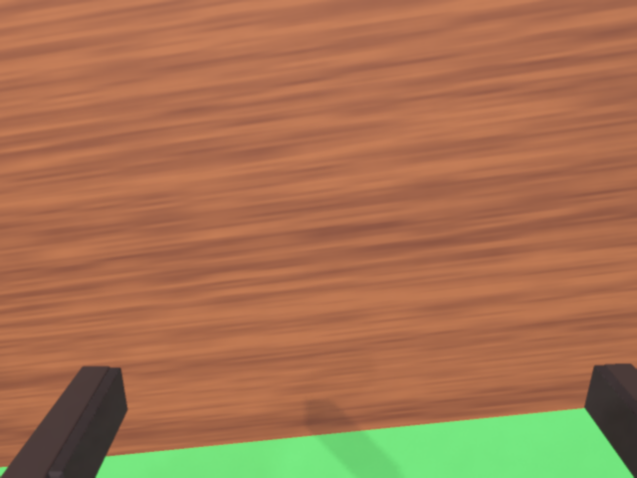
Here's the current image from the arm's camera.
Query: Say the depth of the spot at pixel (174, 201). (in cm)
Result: About 16.4 cm.
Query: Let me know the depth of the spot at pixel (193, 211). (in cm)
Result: About 16.5 cm.
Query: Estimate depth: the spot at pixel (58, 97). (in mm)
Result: Estimated at 153 mm.
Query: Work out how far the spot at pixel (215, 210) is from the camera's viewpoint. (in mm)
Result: It's about 164 mm away.
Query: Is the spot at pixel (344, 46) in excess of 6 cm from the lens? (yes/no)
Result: yes
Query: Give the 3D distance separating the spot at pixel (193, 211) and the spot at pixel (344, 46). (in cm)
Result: Approximately 6.7 cm.
